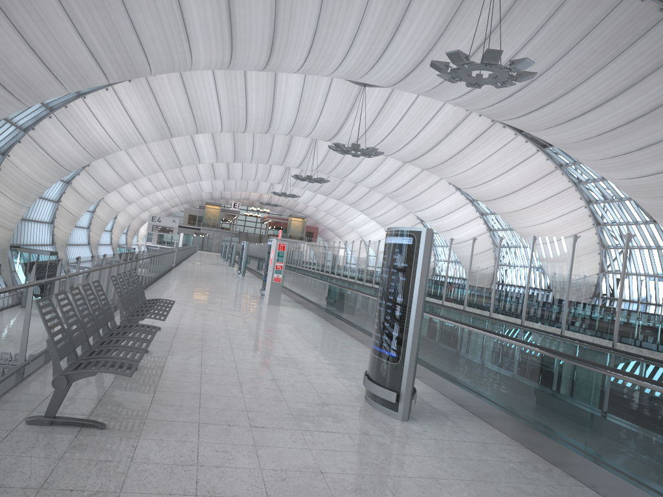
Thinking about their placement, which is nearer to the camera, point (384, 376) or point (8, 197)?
point (384, 376)

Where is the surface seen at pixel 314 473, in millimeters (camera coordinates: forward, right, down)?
(3879, -116, 1520)

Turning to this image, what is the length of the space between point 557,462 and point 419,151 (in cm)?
4506

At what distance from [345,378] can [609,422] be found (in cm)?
347

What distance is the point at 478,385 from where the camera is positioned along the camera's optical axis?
6.42 metres

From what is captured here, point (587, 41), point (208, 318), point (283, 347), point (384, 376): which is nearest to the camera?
point (384, 376)

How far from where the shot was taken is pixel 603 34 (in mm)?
25927

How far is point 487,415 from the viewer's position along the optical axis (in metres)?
5.94

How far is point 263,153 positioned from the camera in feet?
207

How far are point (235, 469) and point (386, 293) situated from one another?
270 centimetres

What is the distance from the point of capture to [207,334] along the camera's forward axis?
921 centimetres

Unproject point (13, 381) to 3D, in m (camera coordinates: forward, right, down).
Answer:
(5.05, -2.79, 1.17)

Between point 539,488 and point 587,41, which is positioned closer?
point 539,488

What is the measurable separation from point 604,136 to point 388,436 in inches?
1261

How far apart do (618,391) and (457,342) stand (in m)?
2.81

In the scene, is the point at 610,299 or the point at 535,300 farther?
the point at 535,300

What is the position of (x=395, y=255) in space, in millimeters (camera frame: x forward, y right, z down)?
(5889, 654, 70)

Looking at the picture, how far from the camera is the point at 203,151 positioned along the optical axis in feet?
202

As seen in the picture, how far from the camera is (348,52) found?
2871 centimetres

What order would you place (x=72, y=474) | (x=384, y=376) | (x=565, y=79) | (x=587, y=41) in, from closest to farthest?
1. (x=72, y=474)
2. (x=384, y=376)
3. (x=587, y=41)
4. (x=565, y=79)

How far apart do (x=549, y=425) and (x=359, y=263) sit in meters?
12.8

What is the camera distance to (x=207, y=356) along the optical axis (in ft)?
24.3

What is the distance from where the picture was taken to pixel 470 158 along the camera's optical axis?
47379 mm
